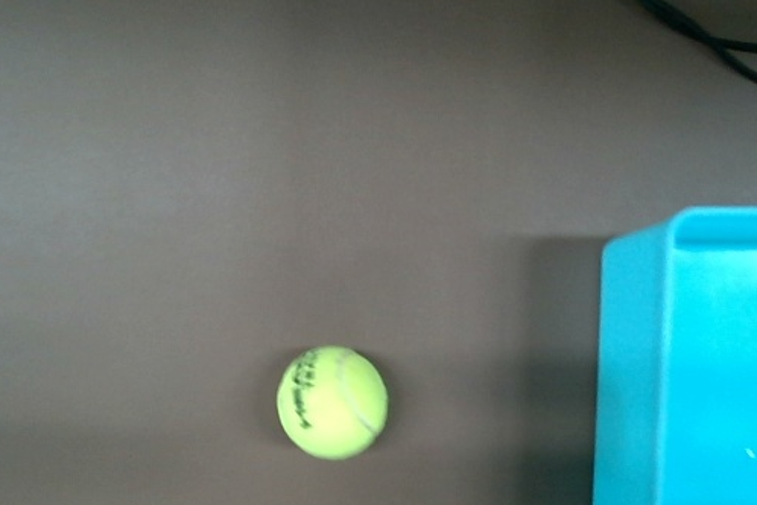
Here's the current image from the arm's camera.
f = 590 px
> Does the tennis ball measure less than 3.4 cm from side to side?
no
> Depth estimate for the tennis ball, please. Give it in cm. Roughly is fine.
34 cm
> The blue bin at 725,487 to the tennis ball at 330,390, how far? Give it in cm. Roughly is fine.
31 cm
